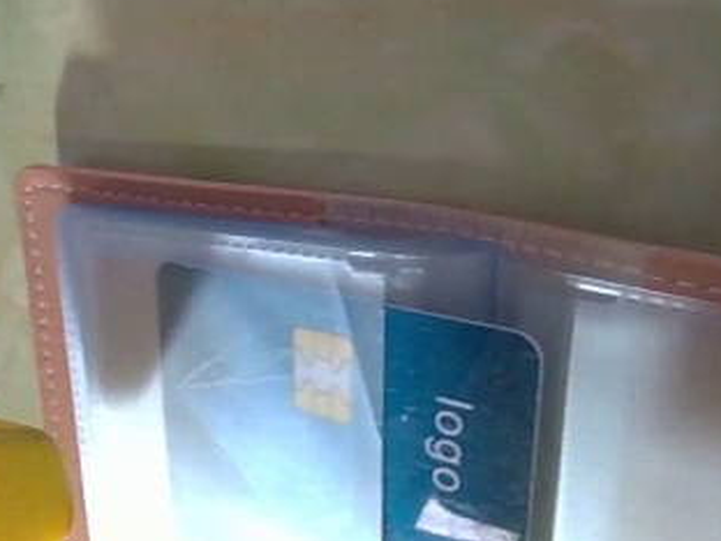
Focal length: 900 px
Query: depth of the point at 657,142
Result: 0.094 m.
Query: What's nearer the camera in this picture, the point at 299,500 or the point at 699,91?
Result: The point at 699,91.
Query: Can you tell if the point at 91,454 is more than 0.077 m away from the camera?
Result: Yep.
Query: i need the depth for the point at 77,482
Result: 0.153 m.
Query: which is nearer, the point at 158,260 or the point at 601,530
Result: The point at 601,530.
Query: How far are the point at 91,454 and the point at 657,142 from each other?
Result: 0.101 m.
